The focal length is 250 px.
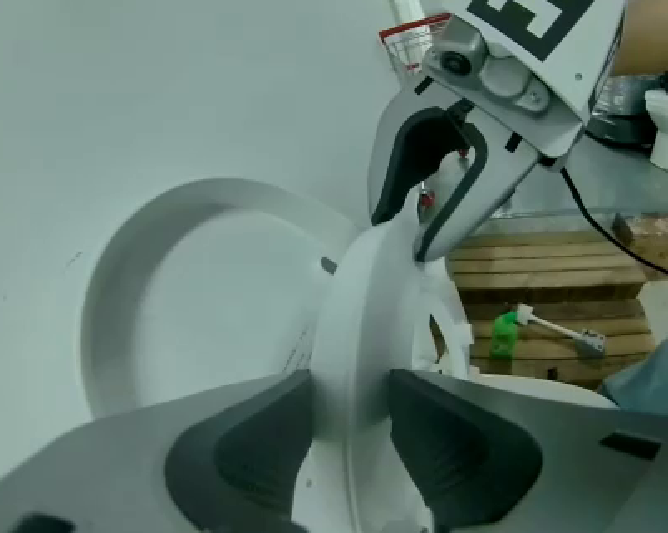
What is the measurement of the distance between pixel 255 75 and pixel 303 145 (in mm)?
133

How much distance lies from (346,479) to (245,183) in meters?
0.23

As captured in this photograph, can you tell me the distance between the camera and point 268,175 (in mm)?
324

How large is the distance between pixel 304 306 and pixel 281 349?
0.06 m

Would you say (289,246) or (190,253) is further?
(289,246)

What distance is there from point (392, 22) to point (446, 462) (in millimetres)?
1871

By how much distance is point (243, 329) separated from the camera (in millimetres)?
228

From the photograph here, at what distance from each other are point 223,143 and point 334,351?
273 mm

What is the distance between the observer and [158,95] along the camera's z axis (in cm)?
19.2

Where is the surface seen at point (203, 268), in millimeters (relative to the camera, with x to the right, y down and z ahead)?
(-113, 2, 207)

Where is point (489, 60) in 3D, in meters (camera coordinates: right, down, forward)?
(0.079, -0.105, 0.091)

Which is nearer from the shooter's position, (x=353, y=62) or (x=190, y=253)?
(x=190, y=253)

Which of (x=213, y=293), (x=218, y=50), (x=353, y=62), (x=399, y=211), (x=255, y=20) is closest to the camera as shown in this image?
(x=399, y=211)

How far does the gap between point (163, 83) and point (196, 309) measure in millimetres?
227

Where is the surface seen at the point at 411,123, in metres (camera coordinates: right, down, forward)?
(0.050, -0.093, 0.144)

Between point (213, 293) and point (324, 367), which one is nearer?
point (324, 367)

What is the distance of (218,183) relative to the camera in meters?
0.20

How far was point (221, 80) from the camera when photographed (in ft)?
0.83

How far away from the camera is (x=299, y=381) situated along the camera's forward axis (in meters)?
0.09

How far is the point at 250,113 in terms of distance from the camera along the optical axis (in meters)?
0.29

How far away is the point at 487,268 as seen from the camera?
99.2 cm

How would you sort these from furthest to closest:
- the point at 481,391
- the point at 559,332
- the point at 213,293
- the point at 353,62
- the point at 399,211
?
the point at 559,332 → the point at 353,62 → the point at 213,293 → the point at 399,211 → the point at 481,391

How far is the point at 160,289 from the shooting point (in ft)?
0.57
